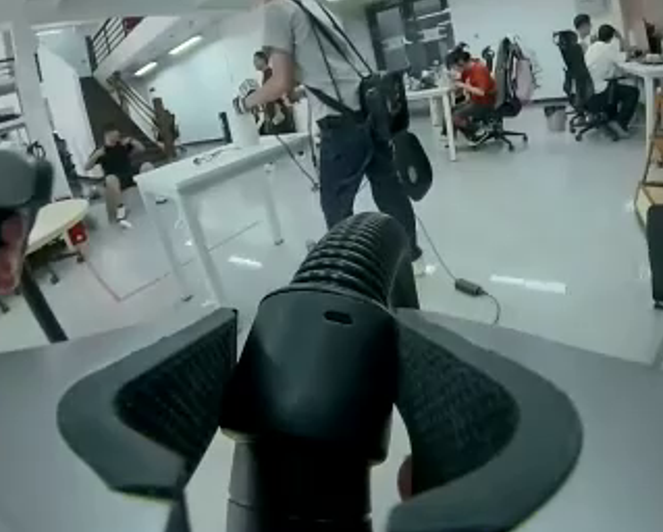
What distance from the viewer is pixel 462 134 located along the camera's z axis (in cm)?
314.0

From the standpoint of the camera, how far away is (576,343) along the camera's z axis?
105.8 cm

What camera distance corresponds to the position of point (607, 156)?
7.343ft

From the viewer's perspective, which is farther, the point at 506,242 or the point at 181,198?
the point at 506,242

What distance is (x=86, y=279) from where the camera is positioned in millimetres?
2232

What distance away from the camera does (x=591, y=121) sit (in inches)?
107.02

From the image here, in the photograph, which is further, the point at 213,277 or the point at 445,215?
the point at 445,215

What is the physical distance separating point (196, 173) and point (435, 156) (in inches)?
114.16

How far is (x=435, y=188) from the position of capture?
2563mm

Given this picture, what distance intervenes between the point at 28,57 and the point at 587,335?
16.680ft

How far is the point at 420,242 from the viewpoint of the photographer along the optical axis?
1.918 m

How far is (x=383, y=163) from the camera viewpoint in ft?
4.407

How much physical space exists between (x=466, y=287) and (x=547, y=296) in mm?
361

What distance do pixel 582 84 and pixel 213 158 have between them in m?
3.647

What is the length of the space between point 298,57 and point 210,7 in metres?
4.306

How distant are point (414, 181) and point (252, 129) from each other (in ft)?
2.961

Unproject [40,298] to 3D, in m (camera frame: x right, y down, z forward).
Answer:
(-1.124, 0.218, 1.013)

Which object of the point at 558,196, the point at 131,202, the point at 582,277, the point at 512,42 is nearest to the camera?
the point at 582,277

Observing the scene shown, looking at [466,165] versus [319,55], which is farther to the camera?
[466,165]

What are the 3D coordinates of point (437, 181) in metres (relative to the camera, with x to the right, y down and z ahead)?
(0.957, -0.708, 2.674)

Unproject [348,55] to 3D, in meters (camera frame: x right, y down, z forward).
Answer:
(0.081, -0.876, 1.117)

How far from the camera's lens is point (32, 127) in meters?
2.377

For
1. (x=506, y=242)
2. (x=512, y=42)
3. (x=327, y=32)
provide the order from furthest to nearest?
(x=512, y=42) → (x=506, y=242) → (x=327, y=32)
